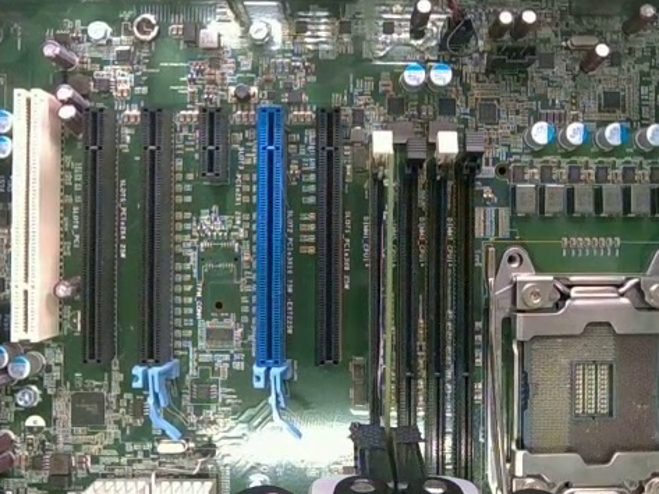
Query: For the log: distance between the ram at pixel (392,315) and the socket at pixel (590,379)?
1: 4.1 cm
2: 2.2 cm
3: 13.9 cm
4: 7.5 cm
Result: 4: 7.5 cm
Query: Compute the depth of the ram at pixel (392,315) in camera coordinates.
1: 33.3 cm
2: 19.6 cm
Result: 2: 19.6 cm
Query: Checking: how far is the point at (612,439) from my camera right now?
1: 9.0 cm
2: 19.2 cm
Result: 2: 19.2 cm
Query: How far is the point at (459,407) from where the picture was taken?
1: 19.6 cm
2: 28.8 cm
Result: 1: 19.6 cm
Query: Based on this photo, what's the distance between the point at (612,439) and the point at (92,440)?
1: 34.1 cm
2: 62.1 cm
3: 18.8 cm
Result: 3: 18.8 cm
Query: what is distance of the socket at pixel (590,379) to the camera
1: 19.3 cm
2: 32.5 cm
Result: 1: 19.3 cm
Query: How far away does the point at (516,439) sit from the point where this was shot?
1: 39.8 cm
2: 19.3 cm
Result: 2: 19.3 cm
